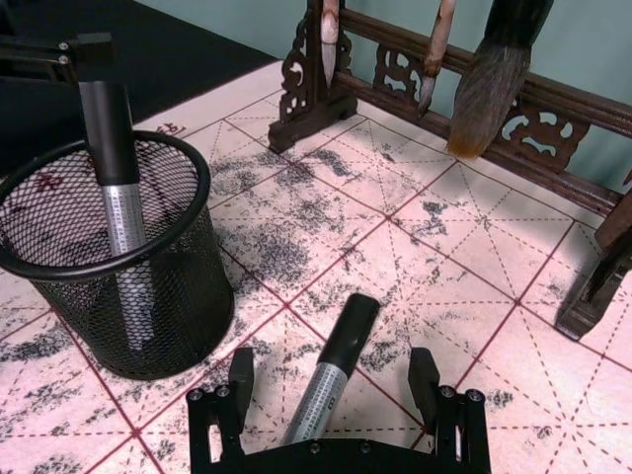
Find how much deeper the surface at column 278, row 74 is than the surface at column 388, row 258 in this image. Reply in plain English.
By about 17.1 centimetres.

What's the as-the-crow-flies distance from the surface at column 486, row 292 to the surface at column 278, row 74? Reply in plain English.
32.3 centimetres

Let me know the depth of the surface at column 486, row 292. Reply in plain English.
I'd say 24.1 centimetres.

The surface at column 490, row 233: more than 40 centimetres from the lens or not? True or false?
False.

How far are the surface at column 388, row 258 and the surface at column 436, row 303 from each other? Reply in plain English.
4.3 centimetres or so.

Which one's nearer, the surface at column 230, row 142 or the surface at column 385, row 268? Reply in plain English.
The surface at column 385, row 268 is closest.

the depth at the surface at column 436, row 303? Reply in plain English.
I'd say 23.5 centimetres.

